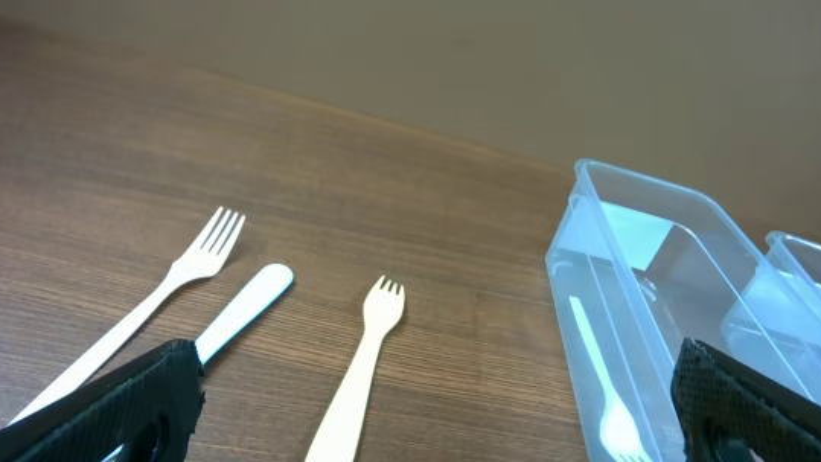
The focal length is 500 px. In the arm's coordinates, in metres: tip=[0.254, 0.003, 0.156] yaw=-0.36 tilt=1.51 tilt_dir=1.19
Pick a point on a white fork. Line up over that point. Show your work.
White fork: pixel (200, 263)
Where the gripper would land: below the image
Error right in the image ≈ -0.116 m
Error up in the image ≈ 0.195 m
Image right, in the arm's axes = (cos(yaw), sin(yaw)) = (cos(-0.36), sin(-0.36)) = (0.936, -0.352)
Image up, in the arm's axes = (-sin(yaw), cos(yaw)) = (0.352, 0.936)
Move = error right * image right + error up * image up = -0.116 * (0.936, -0.352) + 0.195 * (0.352, 0.936) = (-0.040, 0.223) m
New position = tip + move = (0.254, 0.003) + (-0.040, 0.223) = (0.214, 0.226) m
Length of the move = sqrt((-0.040)^2 + 0.223^2) = 0.227 m
Already lined up (within 0.02 m)? 0.227 >= 0.02, so no
